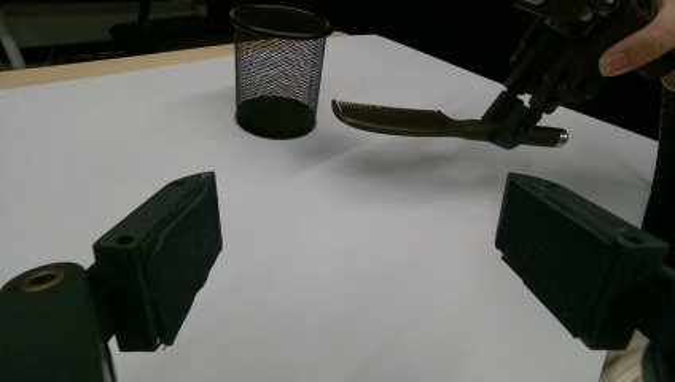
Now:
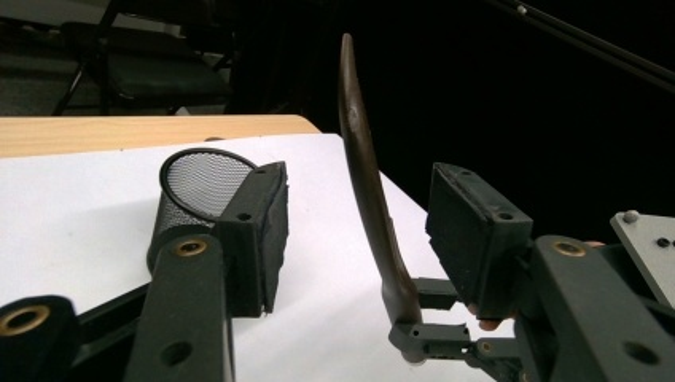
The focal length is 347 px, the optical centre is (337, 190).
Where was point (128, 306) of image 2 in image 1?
on the gripper
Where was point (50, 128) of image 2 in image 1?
[129, 61]
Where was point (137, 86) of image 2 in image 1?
hidden
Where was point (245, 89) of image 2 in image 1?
hidden
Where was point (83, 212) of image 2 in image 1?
[175, 99]
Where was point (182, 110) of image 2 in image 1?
hidden
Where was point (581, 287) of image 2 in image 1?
on the gripper
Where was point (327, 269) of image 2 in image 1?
hidden
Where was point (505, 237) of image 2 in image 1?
on the gripper
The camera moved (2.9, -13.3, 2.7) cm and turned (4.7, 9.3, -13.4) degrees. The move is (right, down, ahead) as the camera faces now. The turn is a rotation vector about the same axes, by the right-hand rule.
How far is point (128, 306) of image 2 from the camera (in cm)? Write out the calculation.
Same point in image 1: it moves with the camera, so can't triangulate
Depth by eye ~ 7.0 cm
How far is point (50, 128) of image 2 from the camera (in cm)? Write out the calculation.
Same point in image 1: (129, 61)
Lens distortion: small
Without the rotation = (129, 61) rotated by (-4.7, -9.3, 13.4) degrees = (90, 26)
Disparity in y = 26 - 128 = -102 px
Pixels from centre = 26 - 190 = -164 px
Depth = (focal length * move down - pixels from centre * move ahead) / disparity = (347 * (-13.3) - (-164) * 2.7) / (-102) = (-4615.1 - (-442.8)) / (-102) = -4172.3 / (-102) = 40.9 cm
